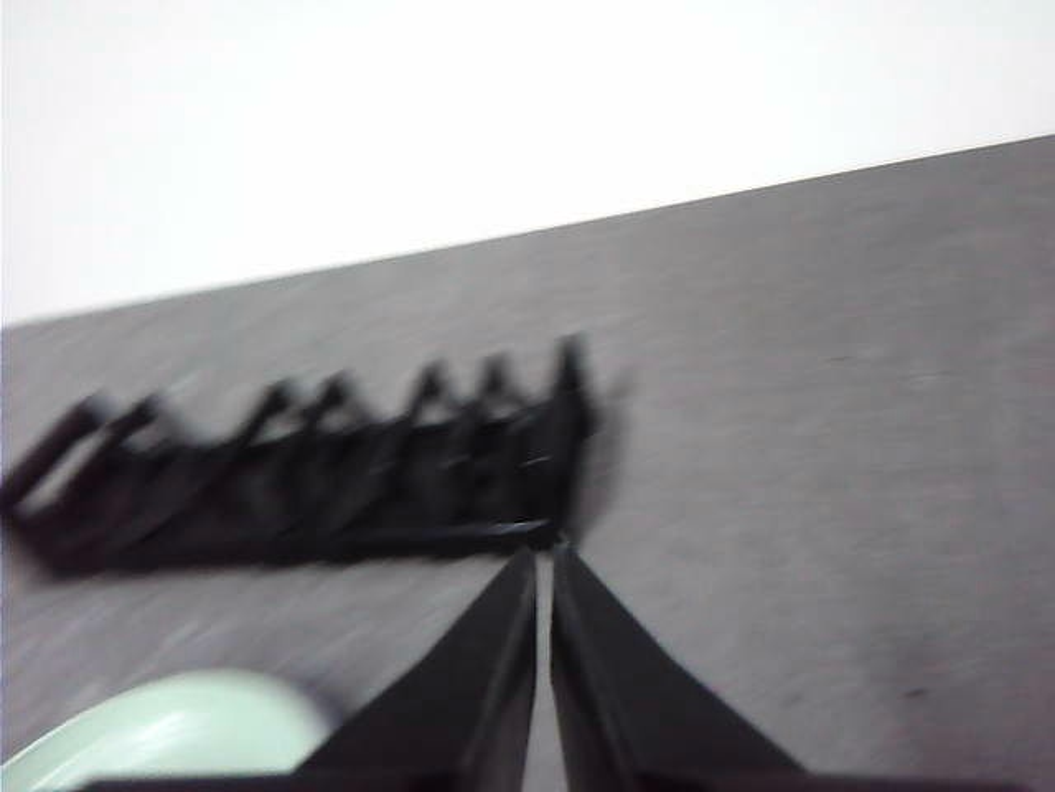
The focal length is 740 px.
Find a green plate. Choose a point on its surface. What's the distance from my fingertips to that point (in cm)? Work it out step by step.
Where the fingertips would meet: pixel (546, 572), depth ≈ 12.3 cm
Green plate: pixel (200, 721), depth ≈ 38.8 cm
Ahead = object depth − fingertip depth = 38.8 − 12.3 = 26.5 cm
Right of the fingertips ≈ -17.8 cm
Down from the fingertips ≈ 14.1 cm
Total distance = √(ahead² + right² + down²) = √(26.5² + (-17.8)² + 14.1²) = 34.9 cm
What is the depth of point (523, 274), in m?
0.72
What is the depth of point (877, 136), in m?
0.69
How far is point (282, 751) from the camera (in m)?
0.37
